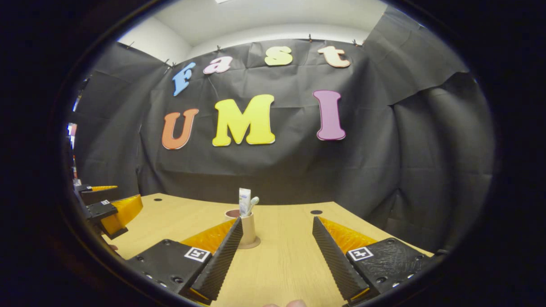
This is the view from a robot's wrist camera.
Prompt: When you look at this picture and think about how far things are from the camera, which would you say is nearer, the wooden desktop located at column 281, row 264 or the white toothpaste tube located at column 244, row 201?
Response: I'd say the wooden desktop.

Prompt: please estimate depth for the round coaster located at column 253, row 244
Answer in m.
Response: Somewhere near 0.316 m.

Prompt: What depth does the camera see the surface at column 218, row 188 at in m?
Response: Its depth is about 0.725 m.

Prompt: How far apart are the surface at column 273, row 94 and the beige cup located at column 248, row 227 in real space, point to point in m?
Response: Close to 0.733 m.

